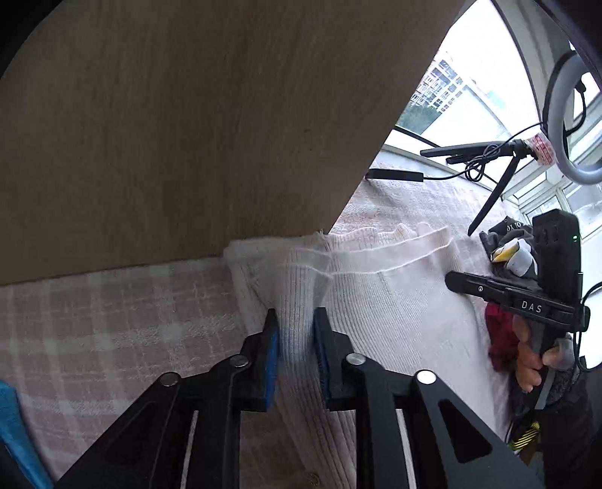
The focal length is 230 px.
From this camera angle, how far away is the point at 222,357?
0.10 meters

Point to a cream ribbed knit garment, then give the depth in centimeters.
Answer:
(391, 301), 16.1 centimeters

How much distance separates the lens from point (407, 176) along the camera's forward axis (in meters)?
0.22

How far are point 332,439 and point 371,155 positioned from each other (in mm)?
170

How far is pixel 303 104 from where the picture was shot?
80 mm

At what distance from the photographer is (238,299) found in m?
0.12

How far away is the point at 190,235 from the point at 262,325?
0.201 feet

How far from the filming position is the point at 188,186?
0.09 metres

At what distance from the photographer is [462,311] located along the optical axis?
7.73 inches

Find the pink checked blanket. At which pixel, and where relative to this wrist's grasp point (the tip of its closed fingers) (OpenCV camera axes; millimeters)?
[113, 312], offset (-100, -3, -38)

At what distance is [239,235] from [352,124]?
85mm

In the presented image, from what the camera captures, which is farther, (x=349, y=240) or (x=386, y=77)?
(x=349, y=240)

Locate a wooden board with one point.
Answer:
(188,124)

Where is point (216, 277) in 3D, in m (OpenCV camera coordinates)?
(-0.044, 0.013, 0.119)

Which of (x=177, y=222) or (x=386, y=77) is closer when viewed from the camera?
(x=386, y=77)

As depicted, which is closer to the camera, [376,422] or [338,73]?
[376,422]

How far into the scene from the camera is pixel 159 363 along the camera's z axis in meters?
0.09

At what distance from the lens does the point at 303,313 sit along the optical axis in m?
0.11

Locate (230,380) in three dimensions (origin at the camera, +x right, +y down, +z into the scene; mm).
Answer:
(-22, 41, 64)

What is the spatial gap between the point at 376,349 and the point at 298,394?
2.43 inches
